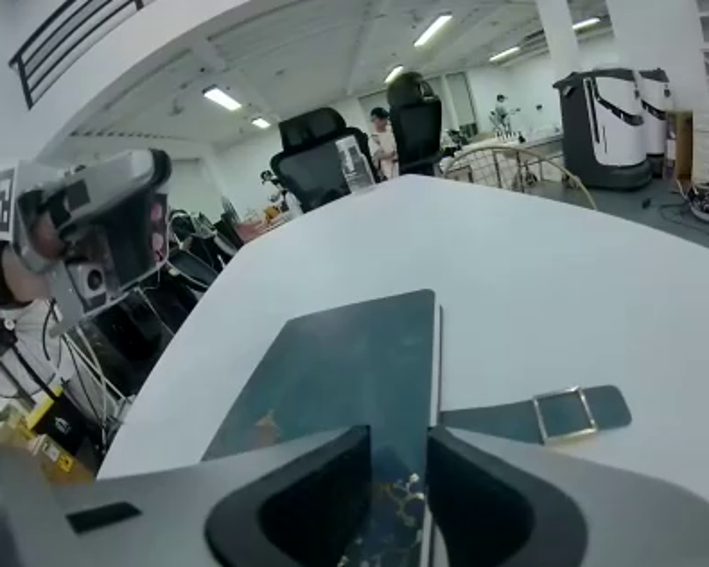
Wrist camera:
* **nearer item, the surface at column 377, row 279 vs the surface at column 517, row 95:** The surface at column 377, row 279.
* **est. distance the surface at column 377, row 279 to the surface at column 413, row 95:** 135 centimeters.
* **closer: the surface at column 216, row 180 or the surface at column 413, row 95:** The surface at column 413, row 95.
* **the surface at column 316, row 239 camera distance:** 54 centimeters.
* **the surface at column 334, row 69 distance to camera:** 421 centimeters.
